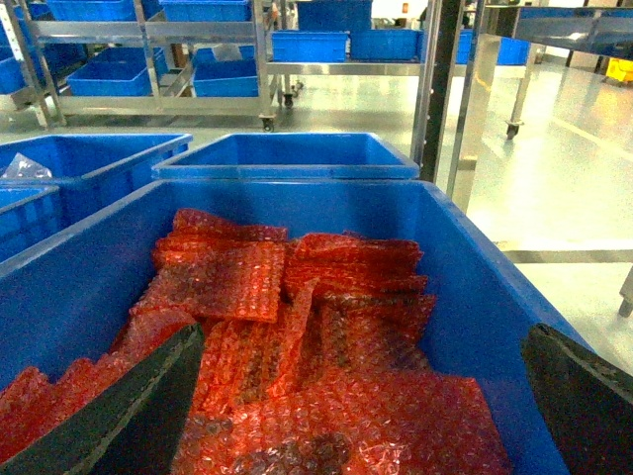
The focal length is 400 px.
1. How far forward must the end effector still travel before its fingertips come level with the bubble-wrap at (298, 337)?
16.2 centimeters forward.
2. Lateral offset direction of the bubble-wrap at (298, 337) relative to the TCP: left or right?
Should be left.
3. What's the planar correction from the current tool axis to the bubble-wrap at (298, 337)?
Move the gripper 3.2 centimeters left and 15.3 centimeters down.
